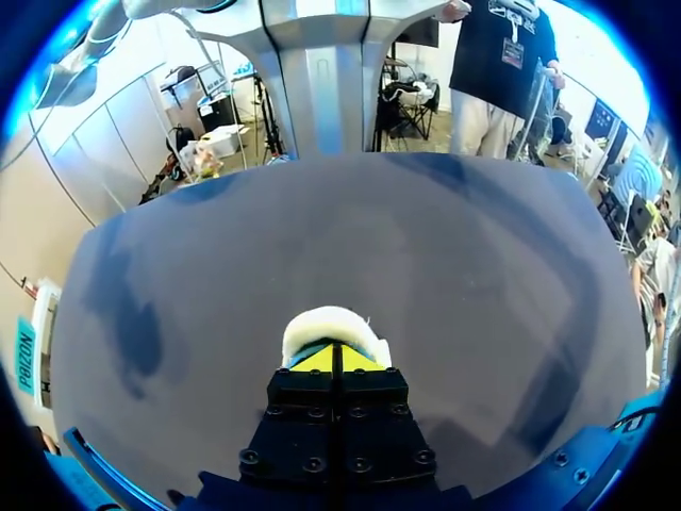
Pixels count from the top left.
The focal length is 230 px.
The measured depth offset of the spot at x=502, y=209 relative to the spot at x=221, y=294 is 4.9 cm.
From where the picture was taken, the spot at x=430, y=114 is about 159.5 cm away.
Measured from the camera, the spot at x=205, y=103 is 158.1 cm away.
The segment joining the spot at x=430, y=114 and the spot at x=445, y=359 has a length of 212.1 cm.
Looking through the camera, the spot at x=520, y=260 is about 24.6 cm away.
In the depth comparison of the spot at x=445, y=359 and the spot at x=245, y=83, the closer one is the spot at x=445, y=359.
